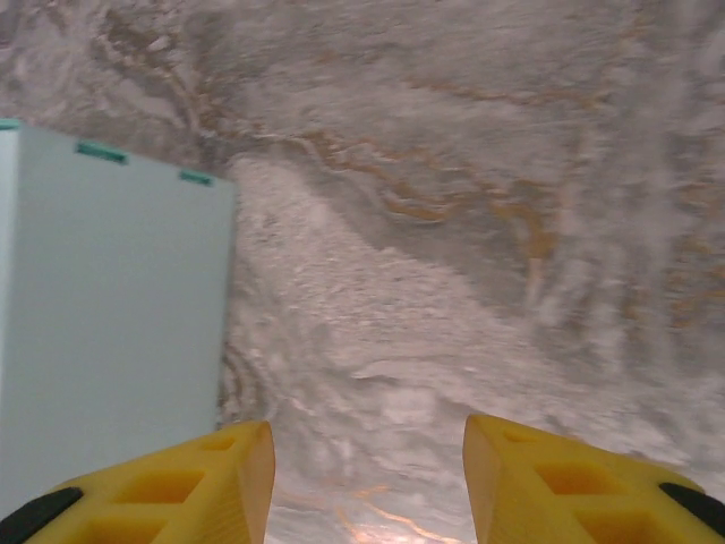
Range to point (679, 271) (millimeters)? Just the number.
140
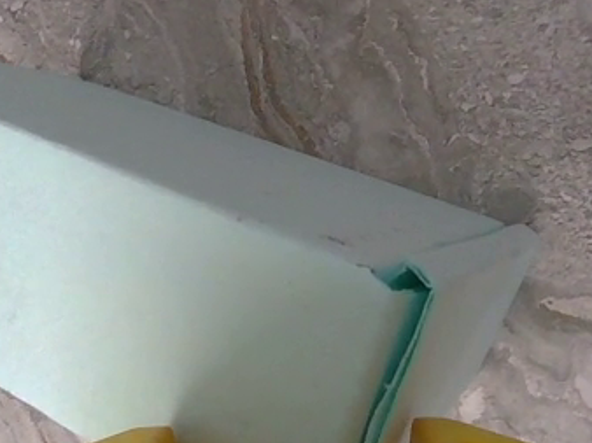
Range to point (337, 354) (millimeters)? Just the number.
80
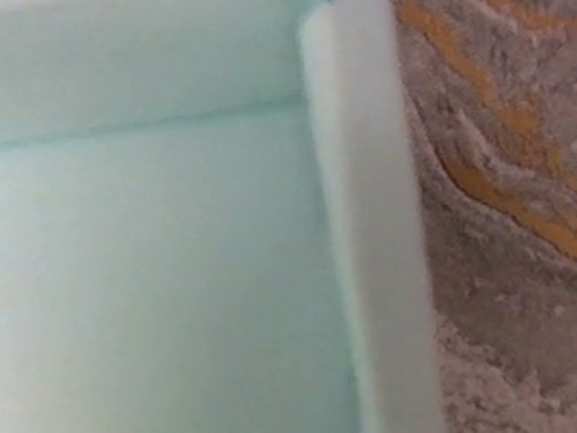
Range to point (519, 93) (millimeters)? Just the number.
106
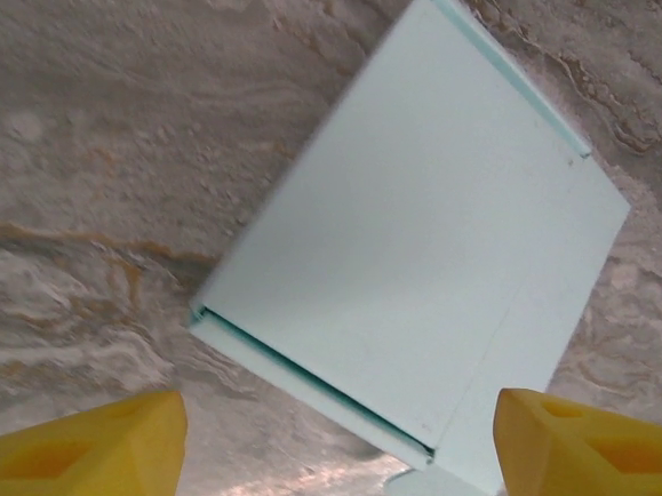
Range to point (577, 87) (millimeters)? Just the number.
253
